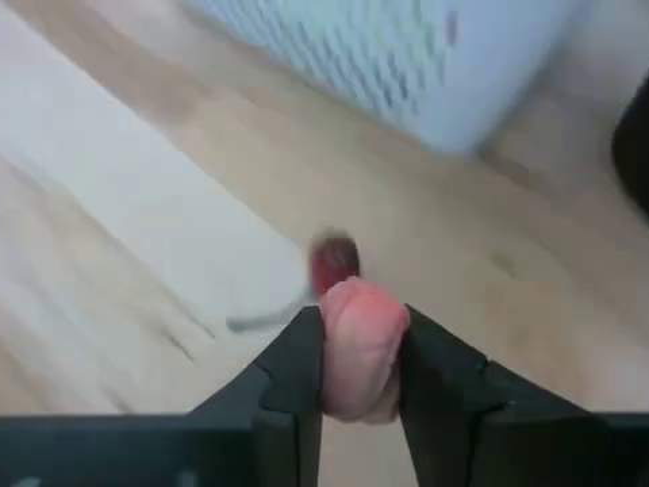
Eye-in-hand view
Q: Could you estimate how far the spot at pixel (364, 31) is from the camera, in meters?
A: ~0.156 m
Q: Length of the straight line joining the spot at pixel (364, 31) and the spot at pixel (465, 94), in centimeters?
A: ~4.2 cm
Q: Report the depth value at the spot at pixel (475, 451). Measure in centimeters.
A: ~6.1 cm
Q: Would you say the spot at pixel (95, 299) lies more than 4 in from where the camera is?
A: yes
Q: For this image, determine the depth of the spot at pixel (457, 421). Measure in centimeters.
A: ~6.6 cm
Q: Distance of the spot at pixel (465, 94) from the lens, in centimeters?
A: ~15.1 cm
